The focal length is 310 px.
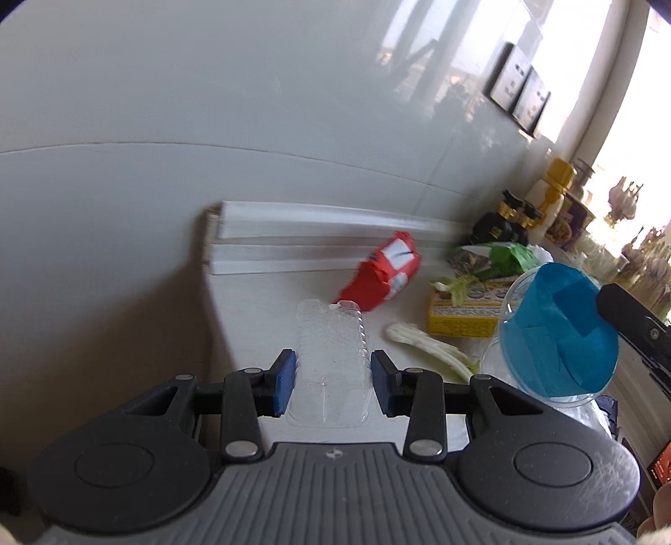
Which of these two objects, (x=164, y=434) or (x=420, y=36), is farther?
(x=420, y=36)

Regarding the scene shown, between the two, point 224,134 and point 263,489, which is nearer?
point 263,489

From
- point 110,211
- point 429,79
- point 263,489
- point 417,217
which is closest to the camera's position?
point 263,489

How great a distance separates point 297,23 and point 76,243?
26.4cm

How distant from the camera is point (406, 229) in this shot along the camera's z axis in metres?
0.380

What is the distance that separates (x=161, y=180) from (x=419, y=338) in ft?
0.888

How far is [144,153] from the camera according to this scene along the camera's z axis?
7.71 inches

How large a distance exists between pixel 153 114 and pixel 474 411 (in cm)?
26.1

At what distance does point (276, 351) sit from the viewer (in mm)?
228

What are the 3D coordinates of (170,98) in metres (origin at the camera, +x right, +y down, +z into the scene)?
(-0.121, -0.139, 0.178)

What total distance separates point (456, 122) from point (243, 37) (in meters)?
0.267

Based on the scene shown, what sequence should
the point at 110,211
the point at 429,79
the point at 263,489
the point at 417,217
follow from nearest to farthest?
the point at 263,489 < the point at 110,211 < the point at 429,79 < the point at 417,217

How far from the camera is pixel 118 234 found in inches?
8.91

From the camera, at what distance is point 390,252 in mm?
299

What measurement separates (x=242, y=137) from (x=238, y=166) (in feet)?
0.087

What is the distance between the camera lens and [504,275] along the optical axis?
0.314 metres

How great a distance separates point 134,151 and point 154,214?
60mm

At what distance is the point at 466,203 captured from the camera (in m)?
0.437

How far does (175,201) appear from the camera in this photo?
237 mm

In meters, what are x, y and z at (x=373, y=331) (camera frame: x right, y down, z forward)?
(0.037, 0.043, 0.286)

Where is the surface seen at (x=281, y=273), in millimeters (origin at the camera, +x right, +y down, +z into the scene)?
(-51, -11, 304)

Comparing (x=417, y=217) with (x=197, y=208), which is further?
(x=417, y=217)

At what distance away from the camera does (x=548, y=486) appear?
41mm
